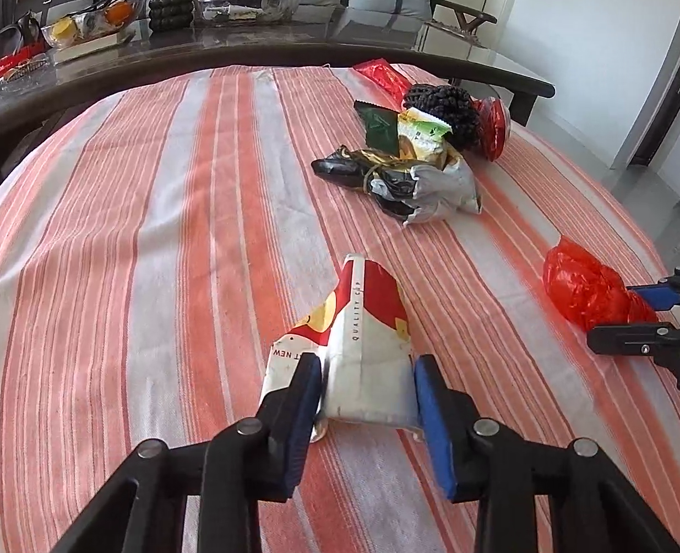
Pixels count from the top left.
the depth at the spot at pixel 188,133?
About 0.249 m
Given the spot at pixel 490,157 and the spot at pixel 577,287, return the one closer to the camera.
The spot at pixel 577,287
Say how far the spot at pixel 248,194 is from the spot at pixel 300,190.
About 0.034 m
